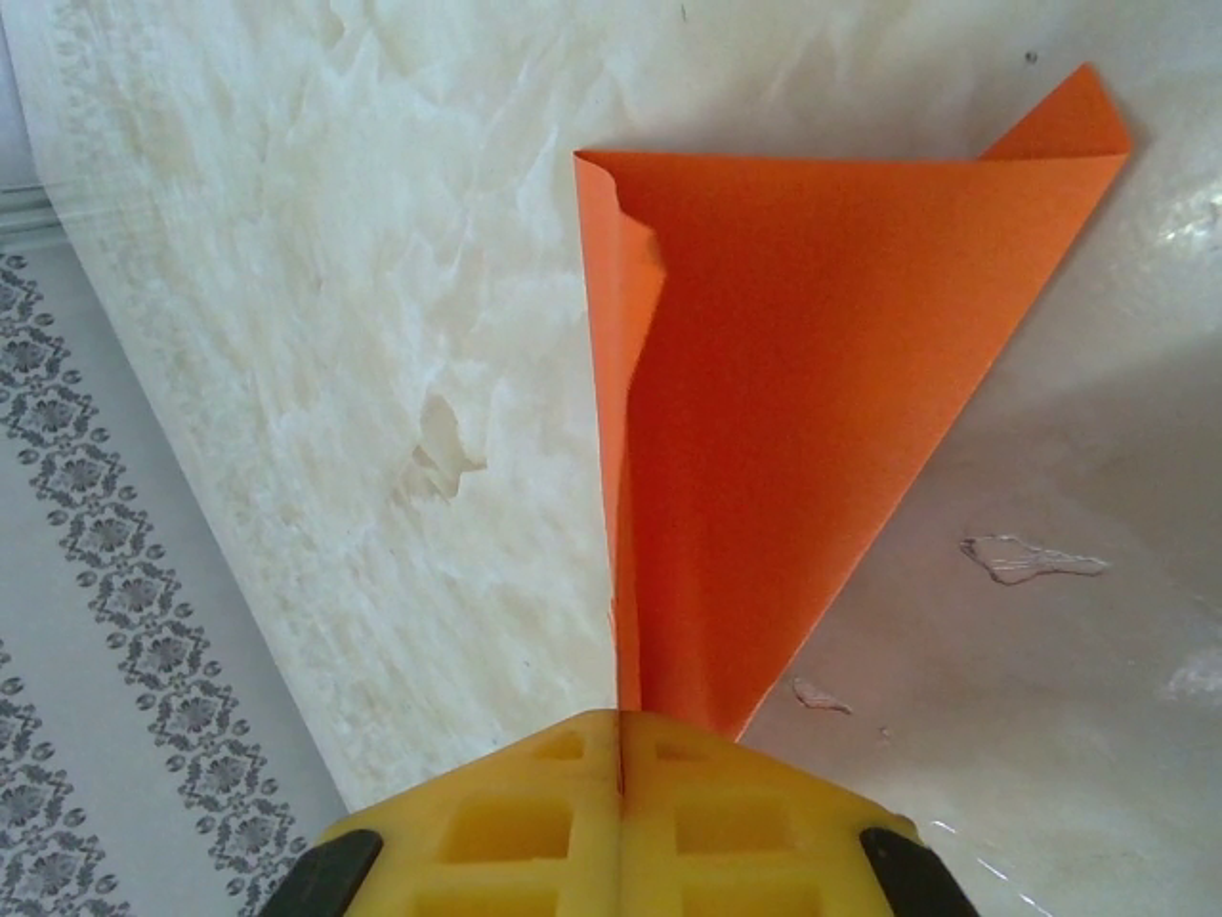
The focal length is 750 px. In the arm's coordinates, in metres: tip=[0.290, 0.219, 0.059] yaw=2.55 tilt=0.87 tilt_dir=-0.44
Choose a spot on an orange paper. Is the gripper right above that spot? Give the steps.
Orange paper: pixel (799, 319)
Spot straight below the gripper: (812, 605)
Gap right in the image: about -0.010 m
Gap up in the image: about 0.043 m
Image right, in the arm's axes = (cos(yaw), sin(yaw)) = (cos(2.55), sin(2.55)) = (-0.830, 0.558)
Image up, in the arm's axes = (-sin(yaw), cos(yaw)) = (-0.558, -0.830)
Move = gap right * image right + gap up * image up = -0.010 * (-0.830, 0.558) + 0.043 * (-0.558, -0.830) = (-0.016, -0.041) m
New position = tip + move = (0.290, 0.219) + (-0.016, -0.041) = (0.274, 0.178) m
Length of the move = sqrt((-0.016)^2 + (-0.041)^2) = 0.044 m
Lined up (within 0.02 m)? 0.044 >= 0.02, so no
